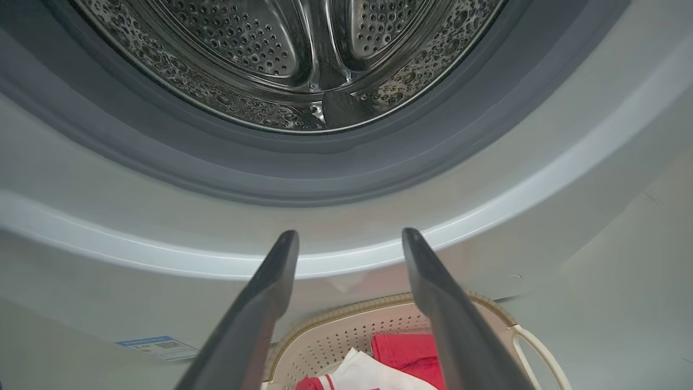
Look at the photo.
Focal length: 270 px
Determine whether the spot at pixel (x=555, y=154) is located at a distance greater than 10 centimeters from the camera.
Yes
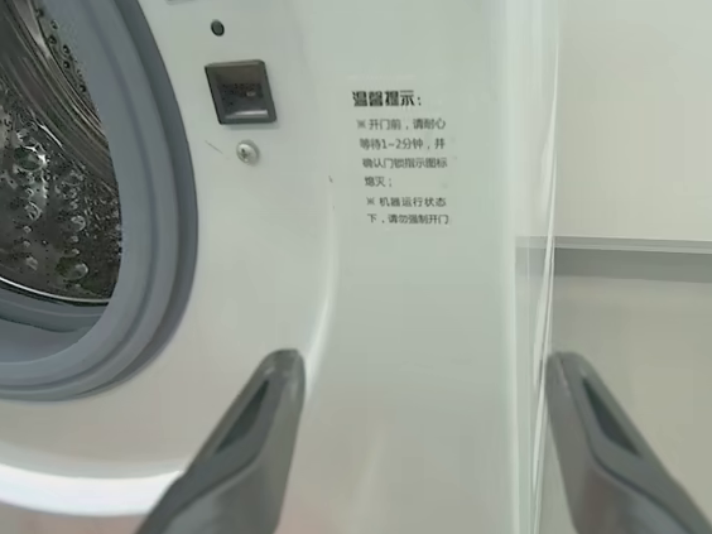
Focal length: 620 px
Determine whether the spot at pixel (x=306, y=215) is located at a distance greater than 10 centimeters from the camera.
Yes
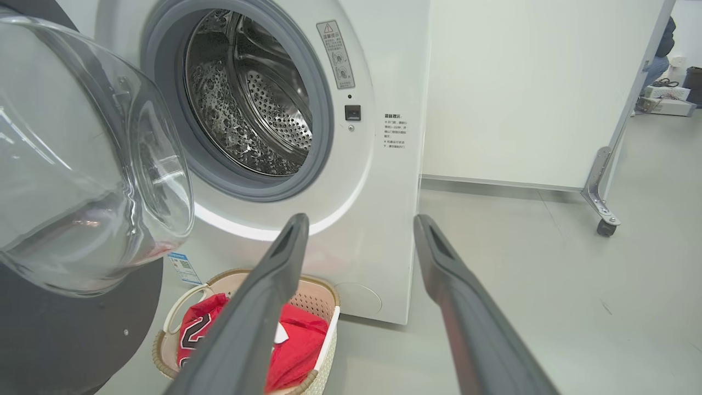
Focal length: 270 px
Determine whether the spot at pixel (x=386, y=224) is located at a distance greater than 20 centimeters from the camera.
Yes
